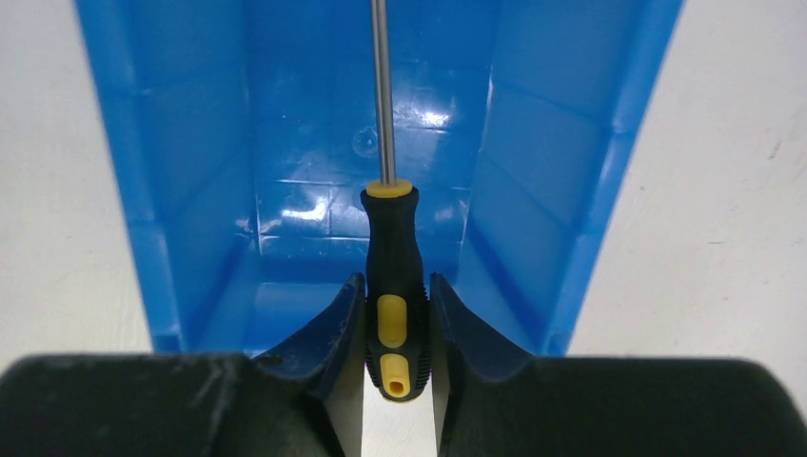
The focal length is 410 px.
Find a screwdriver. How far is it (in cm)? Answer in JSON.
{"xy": [399, 356], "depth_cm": 13.7}
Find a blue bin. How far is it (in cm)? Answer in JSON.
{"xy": [233, 80], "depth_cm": 18.1}
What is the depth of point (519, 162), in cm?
17.8
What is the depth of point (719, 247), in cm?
28.8
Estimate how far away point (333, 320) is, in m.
0.097
